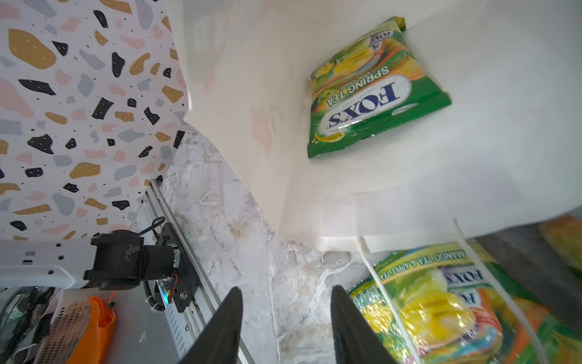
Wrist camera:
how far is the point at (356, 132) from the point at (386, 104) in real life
Roughly 0.034 meters

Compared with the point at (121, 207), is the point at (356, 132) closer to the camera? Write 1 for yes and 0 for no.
1

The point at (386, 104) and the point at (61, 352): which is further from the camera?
The point at (61, 352)

